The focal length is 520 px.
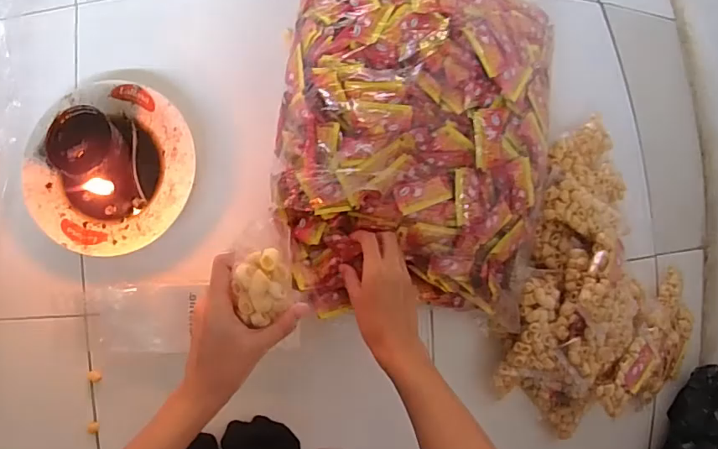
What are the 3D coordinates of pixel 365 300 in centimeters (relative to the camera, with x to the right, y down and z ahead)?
(0.8, 7.1, 48.9)

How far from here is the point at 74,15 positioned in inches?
21.49

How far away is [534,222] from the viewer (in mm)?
603

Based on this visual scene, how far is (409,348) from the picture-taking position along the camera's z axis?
1.495 ft

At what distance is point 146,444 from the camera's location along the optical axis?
12.74 inches

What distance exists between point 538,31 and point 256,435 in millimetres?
568

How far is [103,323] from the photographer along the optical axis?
50.2 centimetres

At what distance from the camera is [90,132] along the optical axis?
458 millimetres

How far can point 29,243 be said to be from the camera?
48.8cm

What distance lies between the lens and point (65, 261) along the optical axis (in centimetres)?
50.4

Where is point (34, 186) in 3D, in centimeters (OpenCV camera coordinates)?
(-35.1, -4.6, 48.1)

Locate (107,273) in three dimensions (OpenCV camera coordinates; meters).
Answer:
(-0.268, 0.053, 0.504)

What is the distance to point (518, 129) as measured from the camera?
54.6cm
